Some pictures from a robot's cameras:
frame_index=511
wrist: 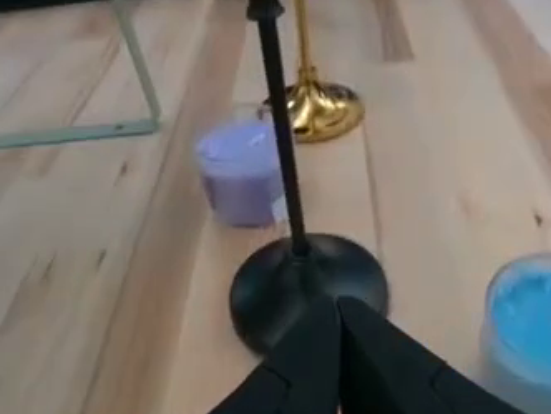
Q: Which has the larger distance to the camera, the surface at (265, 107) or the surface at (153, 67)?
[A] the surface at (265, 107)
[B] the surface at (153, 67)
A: [B] the surface at (153, 67)
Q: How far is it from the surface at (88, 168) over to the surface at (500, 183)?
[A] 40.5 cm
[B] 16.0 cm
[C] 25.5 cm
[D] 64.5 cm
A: [C] 25.5 cm
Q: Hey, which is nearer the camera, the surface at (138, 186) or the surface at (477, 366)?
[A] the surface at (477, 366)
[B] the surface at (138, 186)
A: [A] the surface at (477, 366)
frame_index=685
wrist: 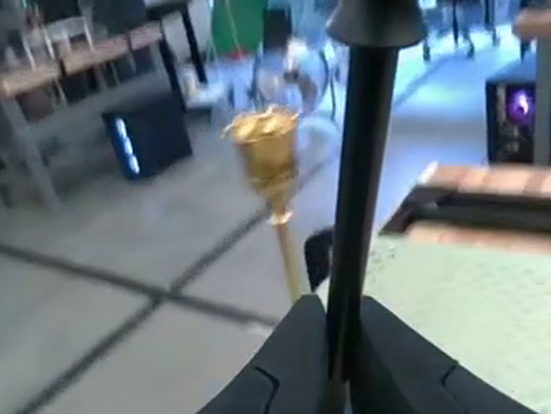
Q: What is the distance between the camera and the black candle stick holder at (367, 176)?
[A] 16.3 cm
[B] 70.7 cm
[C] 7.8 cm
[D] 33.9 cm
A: [C] 7.8 cm
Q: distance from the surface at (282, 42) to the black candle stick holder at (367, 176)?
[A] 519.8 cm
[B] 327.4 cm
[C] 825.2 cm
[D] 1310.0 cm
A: [A] 519.8 cm
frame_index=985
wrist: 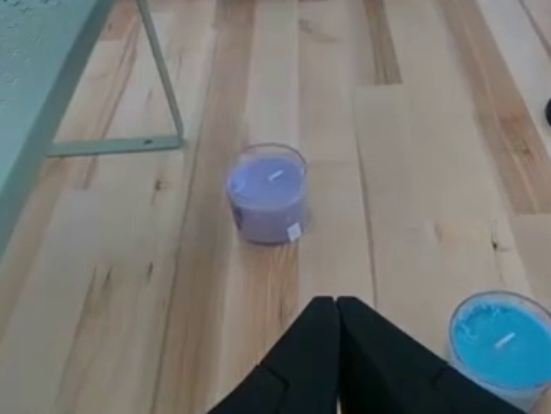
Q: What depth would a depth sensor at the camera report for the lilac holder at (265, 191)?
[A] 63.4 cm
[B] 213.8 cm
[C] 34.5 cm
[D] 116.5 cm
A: [C] 34.5 cm
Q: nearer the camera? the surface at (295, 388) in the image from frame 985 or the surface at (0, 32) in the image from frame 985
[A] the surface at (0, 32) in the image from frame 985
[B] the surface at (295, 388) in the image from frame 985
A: [B] the surface at (295, 388) in the image from frame 985
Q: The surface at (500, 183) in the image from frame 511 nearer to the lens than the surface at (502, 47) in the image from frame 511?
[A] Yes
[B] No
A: [A] Yes
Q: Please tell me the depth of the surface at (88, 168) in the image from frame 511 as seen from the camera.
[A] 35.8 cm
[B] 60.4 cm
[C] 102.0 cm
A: [A] 35.8 cm
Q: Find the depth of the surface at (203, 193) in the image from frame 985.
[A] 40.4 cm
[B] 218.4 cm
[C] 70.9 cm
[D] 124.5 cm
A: [A] 40.4 cm
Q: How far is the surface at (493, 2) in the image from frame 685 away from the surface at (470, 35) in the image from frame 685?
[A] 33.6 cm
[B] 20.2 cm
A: [A] 33.6 cm
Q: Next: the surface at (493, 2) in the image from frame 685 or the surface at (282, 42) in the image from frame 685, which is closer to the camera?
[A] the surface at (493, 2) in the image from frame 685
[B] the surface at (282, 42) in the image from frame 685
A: [A] the surface at (493, 2) in the image from frame 685
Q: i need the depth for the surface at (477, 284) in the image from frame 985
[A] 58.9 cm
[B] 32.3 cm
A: [B] 32.3 cm
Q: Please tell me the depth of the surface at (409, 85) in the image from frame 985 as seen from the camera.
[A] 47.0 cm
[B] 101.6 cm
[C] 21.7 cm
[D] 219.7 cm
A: [A] 47.0 cm
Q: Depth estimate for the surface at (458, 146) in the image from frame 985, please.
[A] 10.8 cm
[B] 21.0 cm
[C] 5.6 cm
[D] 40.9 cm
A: [D] 40.9 cm
